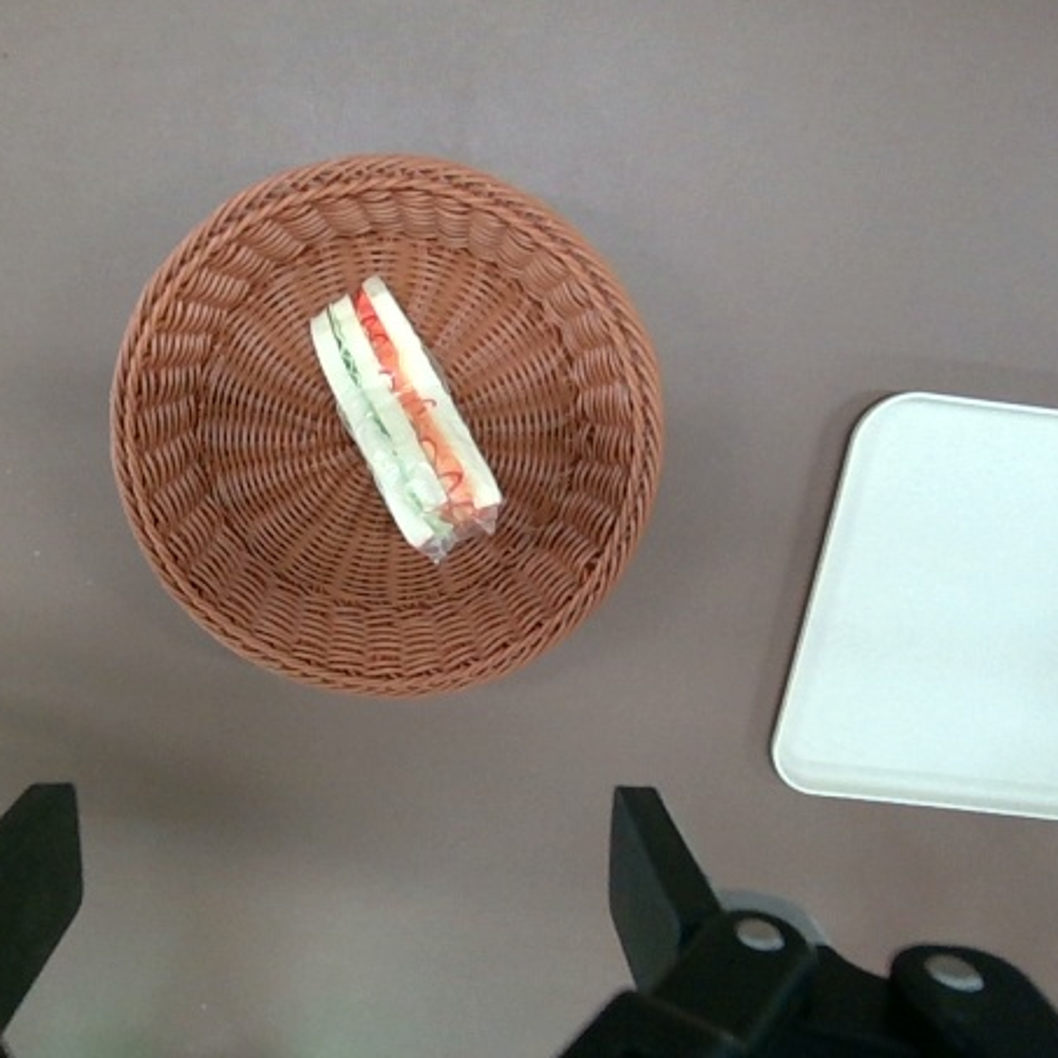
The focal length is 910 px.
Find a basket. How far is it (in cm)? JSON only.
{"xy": [260, 519], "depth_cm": 53.6}
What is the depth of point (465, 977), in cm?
64.1
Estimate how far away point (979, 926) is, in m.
0.626
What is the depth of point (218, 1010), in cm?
65.1
